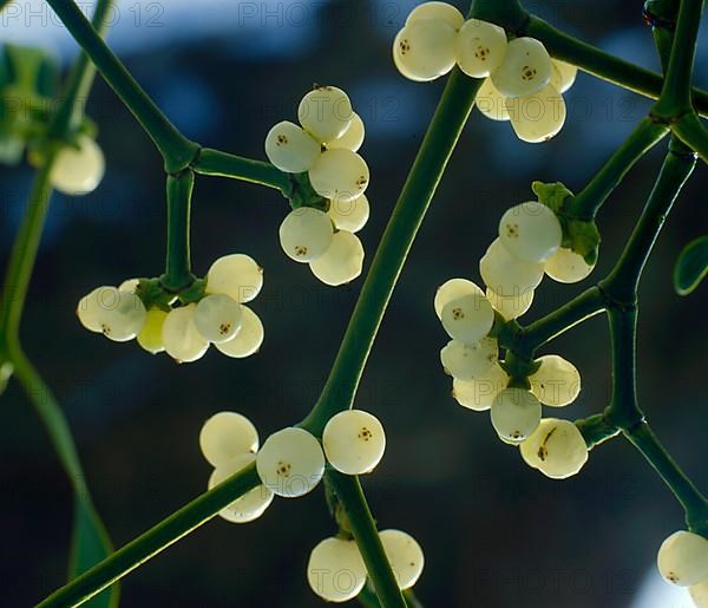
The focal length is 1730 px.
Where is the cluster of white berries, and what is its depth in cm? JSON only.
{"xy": [482, 348], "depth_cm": 21.7}
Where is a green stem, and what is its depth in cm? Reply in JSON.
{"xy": [394, 249], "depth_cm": 21.3}
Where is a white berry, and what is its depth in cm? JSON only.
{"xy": [290, 463], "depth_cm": 21.0}
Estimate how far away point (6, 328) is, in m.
0.291
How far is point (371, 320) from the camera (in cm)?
21.2
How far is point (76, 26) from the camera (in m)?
0.223
